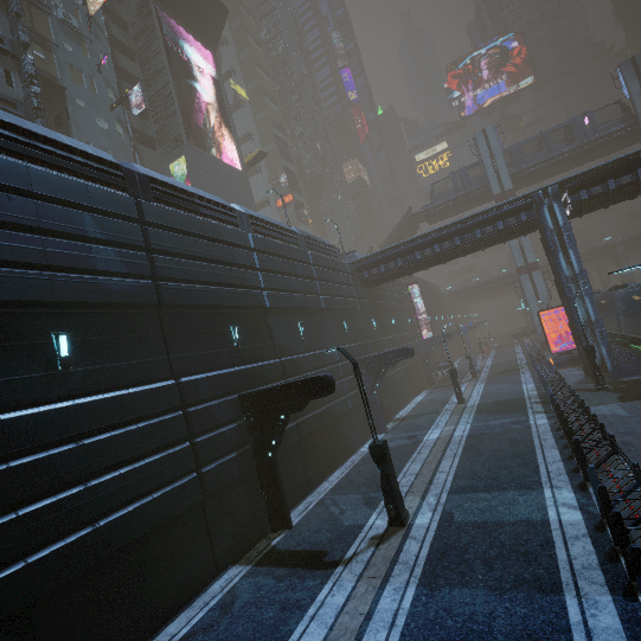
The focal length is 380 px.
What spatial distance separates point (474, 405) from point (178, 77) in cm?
5212

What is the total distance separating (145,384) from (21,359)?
331cm

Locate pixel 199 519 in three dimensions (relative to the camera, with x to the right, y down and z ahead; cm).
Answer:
(-358, 587, 1078)

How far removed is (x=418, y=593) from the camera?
26.7 feet

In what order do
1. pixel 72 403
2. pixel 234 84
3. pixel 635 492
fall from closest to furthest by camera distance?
1. pixel 72 403
2. pixel 635 492
3. pixel 234 84

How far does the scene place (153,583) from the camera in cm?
903

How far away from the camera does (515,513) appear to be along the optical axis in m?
10.6

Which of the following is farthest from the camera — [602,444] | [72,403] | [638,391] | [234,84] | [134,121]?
[234,84]

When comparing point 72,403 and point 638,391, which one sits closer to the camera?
point 72,403

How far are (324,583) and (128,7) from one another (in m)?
49.1

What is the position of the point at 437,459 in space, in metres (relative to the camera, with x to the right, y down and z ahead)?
(5.01, 6.00, 16.54)

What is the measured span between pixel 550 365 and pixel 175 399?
82.9 ft

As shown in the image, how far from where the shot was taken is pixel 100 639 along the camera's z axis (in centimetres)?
767

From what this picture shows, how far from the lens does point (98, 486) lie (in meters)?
8.36

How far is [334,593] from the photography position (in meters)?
8.79

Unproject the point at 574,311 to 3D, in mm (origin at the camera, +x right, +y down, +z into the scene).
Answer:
(15145, -534, 23843)

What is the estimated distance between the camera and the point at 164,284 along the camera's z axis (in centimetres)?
1190

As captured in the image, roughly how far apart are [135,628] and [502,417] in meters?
18.9

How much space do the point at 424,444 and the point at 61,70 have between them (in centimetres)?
3389

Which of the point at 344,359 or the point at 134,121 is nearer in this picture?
the point at 344,359

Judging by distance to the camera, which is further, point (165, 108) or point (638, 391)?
point (165, 108)

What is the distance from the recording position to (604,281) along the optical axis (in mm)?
76985

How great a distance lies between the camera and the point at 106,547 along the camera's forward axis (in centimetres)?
811
